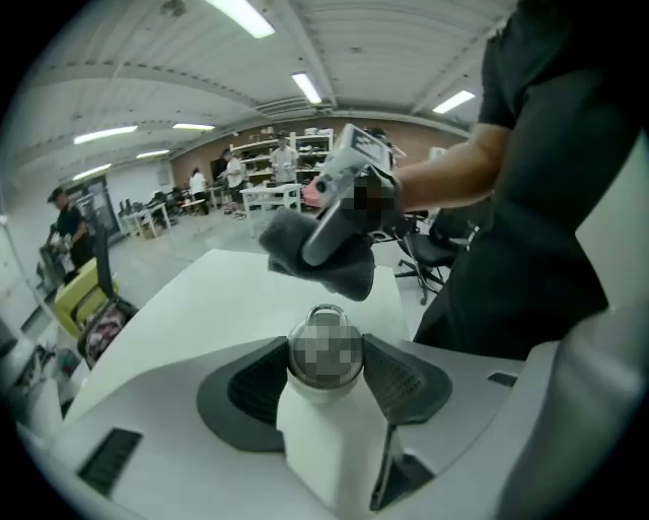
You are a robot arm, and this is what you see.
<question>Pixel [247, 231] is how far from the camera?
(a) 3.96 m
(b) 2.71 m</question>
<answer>(b)</answer>
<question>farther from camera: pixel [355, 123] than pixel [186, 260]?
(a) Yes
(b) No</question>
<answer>(a)</answer>
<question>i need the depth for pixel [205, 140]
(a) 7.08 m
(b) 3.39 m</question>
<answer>(b)</answer>
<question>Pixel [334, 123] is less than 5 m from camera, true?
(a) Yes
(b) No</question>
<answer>(a)</answer>
